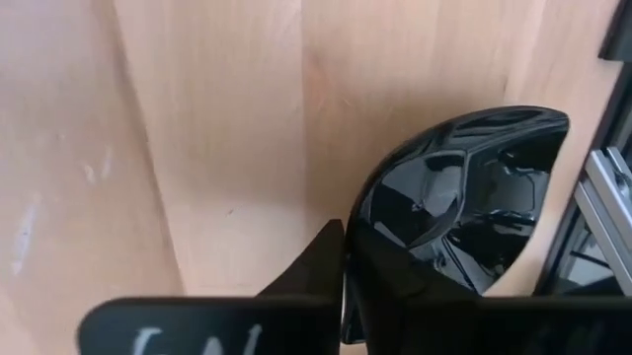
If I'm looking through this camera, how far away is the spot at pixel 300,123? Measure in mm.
101 mm
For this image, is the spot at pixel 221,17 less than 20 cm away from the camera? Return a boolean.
true
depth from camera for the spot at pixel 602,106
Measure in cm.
15.1 cm
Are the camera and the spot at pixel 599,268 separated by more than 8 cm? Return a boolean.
true
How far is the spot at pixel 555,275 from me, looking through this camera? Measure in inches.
7.9 in
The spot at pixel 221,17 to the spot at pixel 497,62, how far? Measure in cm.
9.9 cm
